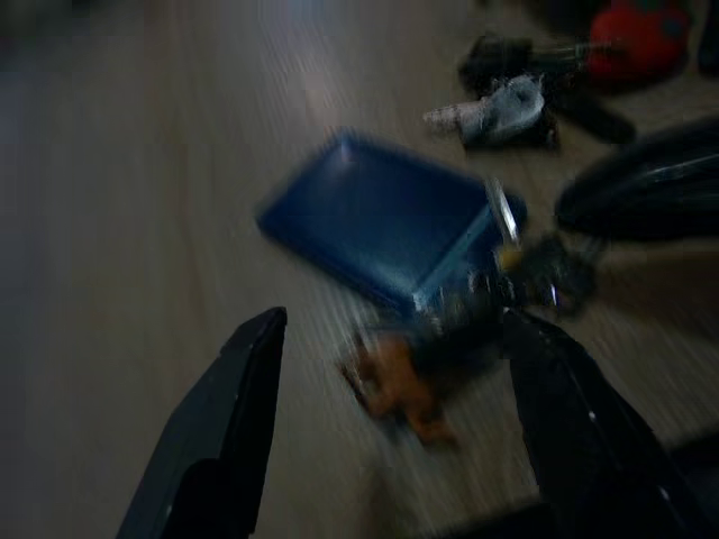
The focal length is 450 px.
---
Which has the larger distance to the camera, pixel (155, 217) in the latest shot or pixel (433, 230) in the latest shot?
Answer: Pixel (155, 217) in the latest shot.
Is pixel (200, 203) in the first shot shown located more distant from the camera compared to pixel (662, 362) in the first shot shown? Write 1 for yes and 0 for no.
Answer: 1
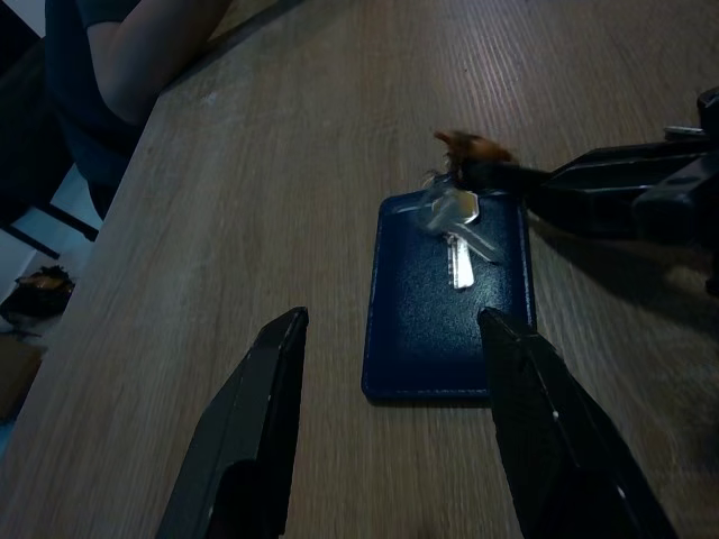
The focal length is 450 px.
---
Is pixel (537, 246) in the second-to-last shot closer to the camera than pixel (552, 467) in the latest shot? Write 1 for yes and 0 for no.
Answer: 0
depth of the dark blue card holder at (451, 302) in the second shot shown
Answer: 198mm.
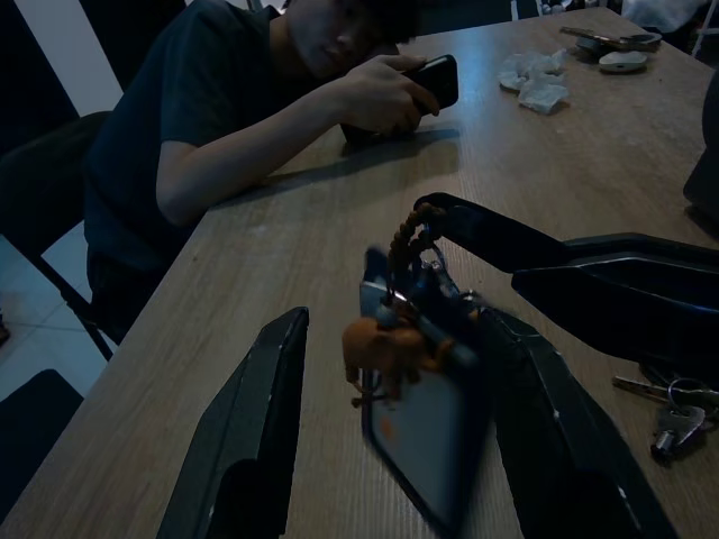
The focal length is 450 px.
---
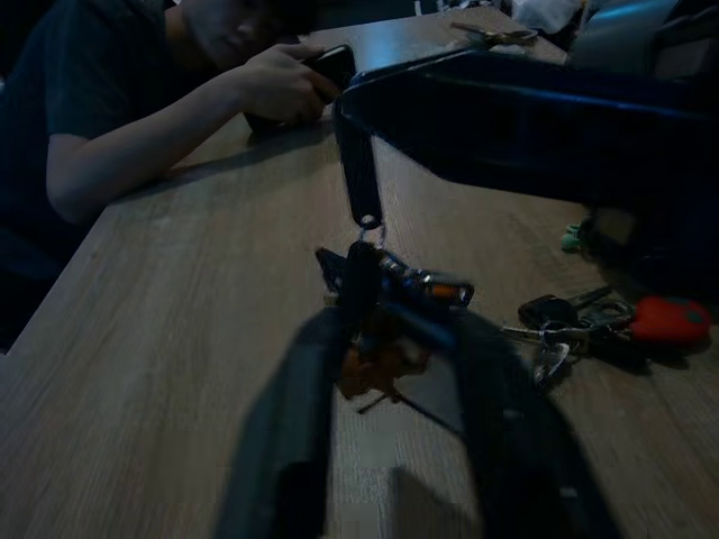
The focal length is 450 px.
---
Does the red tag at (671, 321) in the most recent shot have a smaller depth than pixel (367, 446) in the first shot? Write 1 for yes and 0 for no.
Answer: 0
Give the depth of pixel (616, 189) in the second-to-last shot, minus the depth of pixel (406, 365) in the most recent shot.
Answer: 334mm.
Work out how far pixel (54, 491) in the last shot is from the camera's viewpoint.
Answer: 274mm.
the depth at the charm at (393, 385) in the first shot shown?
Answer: 155mm.
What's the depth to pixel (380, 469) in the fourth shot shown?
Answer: 259mm.
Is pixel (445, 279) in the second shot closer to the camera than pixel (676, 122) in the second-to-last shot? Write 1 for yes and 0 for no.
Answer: 1
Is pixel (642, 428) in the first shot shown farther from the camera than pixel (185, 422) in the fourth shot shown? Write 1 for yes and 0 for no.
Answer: 0
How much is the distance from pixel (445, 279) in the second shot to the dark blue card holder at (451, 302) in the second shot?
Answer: 13mm.
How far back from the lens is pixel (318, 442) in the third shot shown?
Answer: 295mm.
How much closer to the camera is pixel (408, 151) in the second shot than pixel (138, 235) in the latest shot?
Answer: 217mm.
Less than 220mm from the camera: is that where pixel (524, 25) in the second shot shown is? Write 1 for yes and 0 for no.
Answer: 0
